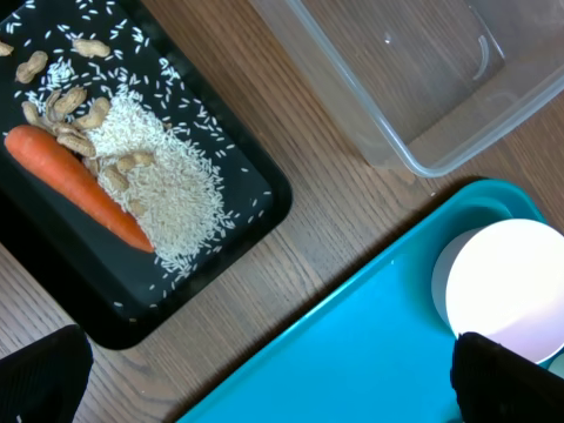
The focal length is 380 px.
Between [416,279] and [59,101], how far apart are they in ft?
1.084

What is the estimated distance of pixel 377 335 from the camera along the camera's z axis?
0.339m

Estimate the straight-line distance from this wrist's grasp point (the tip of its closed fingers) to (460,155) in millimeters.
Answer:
199

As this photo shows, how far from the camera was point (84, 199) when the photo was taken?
0.937 ft

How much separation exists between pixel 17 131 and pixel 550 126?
1.475ft

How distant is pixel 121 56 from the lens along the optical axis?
0.302 metres

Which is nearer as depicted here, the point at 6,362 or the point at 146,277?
the point at 6,362

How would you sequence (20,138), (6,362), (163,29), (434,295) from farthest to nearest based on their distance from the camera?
(434,295) > (163,29) > (20,138) > (6,362)

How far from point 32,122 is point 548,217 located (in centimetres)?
45.4

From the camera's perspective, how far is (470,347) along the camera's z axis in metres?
0.089

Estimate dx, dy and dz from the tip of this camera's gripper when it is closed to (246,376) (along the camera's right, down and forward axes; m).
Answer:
(-0.027, 0.107, 0.230)

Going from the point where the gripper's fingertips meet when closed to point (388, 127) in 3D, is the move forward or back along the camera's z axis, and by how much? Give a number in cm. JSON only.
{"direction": "forward", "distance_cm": 13.8}

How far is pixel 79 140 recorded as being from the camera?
289 mm

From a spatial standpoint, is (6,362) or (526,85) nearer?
(6,362)

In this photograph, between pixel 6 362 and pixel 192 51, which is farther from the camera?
pixel 192 51

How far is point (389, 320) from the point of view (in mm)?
339

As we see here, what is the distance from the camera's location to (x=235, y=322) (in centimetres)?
32.7

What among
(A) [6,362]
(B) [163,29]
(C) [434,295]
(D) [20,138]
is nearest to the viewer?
(A) [6,362]

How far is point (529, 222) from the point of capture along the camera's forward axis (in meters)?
0.301

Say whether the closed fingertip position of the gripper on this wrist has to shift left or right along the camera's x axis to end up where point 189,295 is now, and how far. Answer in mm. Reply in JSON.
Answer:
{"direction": "left", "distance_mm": 72}

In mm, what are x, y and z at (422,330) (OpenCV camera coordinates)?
(126, 107, 344)

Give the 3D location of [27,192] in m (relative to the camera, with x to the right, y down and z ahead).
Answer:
(-0.203, -0.015, 0.298)

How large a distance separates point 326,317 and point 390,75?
0.714 ft

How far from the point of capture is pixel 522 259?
1.084 ft

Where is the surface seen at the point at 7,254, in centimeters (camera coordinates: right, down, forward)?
(-22.2, 3.5, 30.1)

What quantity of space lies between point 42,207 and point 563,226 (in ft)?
1.511

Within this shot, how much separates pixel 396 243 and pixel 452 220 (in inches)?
2.32
